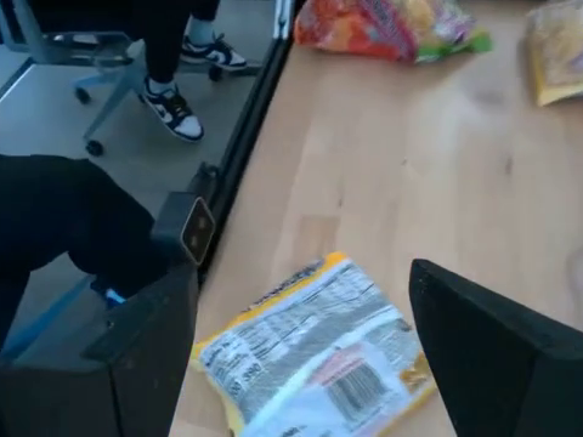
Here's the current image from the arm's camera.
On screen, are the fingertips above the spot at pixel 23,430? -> Yes.
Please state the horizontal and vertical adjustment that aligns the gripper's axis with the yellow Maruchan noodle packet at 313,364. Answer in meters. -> Move 0.019m right and 0.108m down.
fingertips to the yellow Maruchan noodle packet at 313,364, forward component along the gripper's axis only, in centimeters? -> Looks like 9.2cm.
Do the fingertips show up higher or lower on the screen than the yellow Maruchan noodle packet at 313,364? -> In the image, the fingertips appear higher than the yellow Maruchan noodle packet at 313,364.
